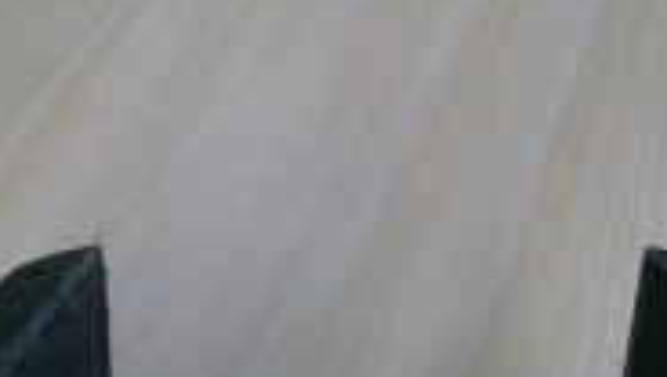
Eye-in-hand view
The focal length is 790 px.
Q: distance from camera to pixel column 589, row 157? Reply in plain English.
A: In camera coordinates, pixel column 589, row 157 has a depth of 18.7 cm.
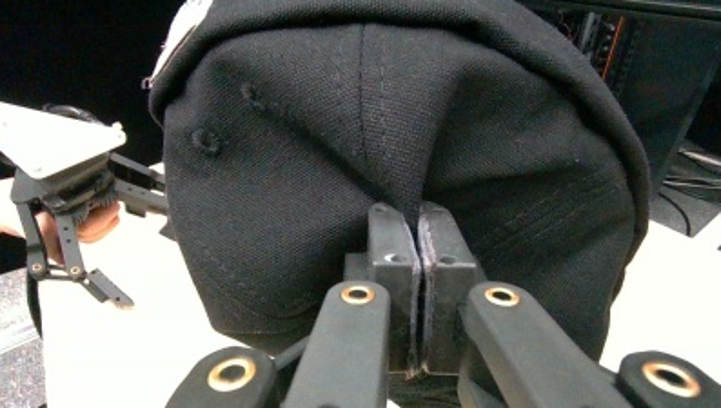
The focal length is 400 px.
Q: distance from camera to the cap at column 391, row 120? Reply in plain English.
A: In camera coordinates, the cap at column 391, row 120 has a depth of 9.0 cm.
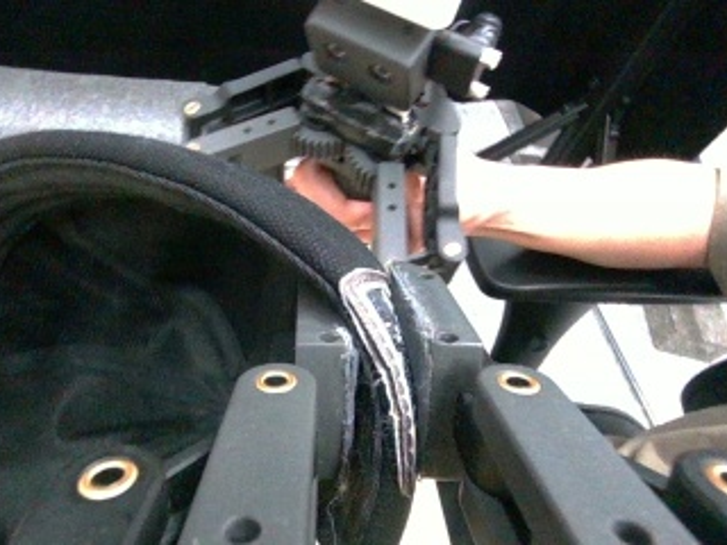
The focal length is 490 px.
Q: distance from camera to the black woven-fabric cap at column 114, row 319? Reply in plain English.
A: In camera coordinates, the black woven-fabric cap at column 114, row 319 has a depth of 16.1 cm.
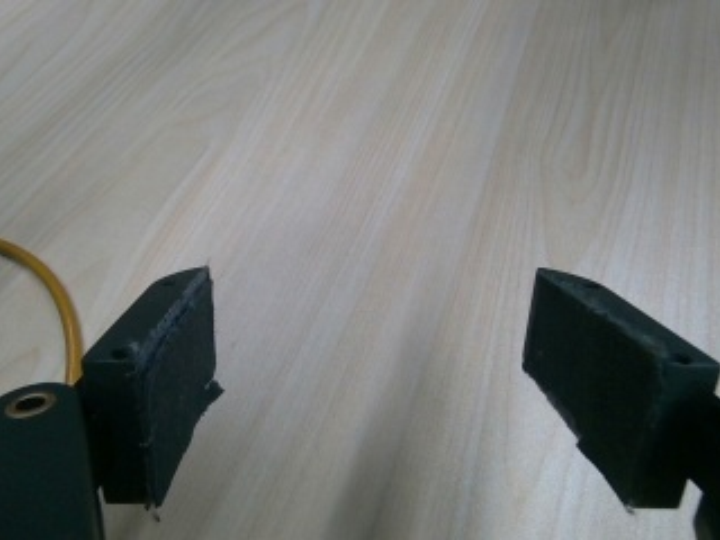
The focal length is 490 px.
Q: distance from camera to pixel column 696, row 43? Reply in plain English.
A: In camera coordinates, pixel column 696, row 43 has a depth of 26.5 cm.
